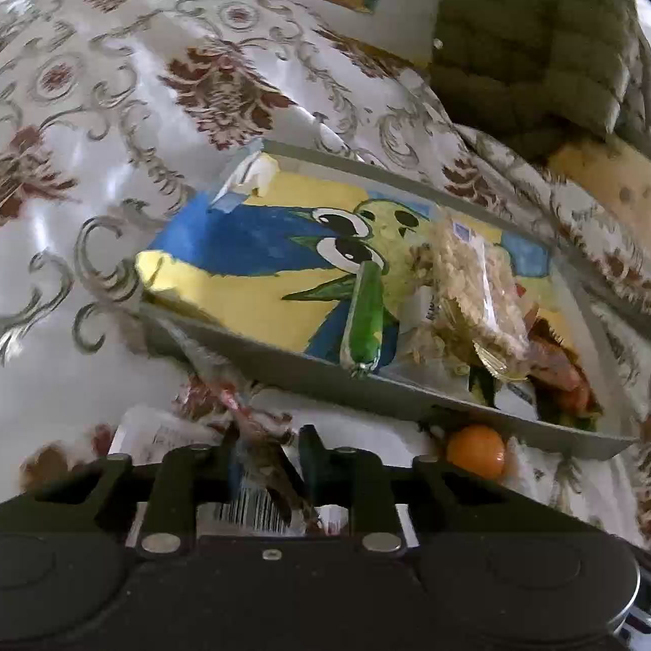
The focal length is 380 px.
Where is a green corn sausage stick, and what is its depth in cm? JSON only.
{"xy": [361, 345], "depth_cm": 16.0}
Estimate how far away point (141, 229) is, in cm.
24.8
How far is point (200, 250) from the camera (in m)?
0.23
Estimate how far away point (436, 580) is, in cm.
4.7
